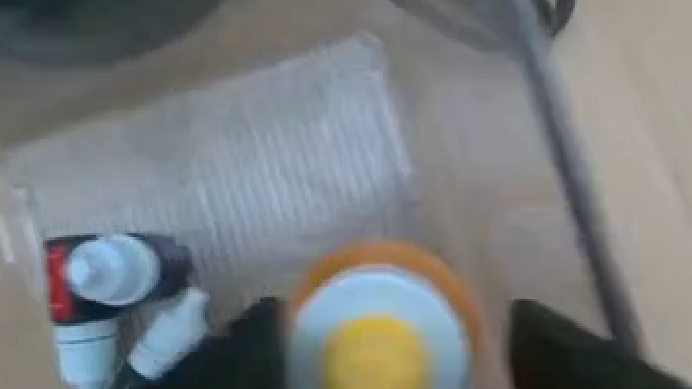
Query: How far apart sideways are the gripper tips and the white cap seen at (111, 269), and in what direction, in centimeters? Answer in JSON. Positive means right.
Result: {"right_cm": -5.9}
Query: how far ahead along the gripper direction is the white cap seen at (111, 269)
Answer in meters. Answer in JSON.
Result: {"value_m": 0.035}
